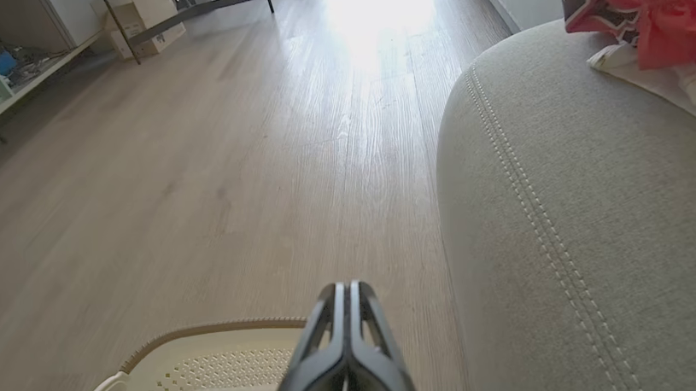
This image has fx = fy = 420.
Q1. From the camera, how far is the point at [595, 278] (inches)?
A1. about 8.4 in

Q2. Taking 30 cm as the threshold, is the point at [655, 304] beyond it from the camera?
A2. no

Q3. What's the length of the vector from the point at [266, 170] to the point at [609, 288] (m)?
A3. about 0.925 m

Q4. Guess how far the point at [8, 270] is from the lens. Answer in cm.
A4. about 100.6 cm

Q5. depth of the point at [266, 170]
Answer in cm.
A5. about 106.3 cm

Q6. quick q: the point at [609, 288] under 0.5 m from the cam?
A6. yes

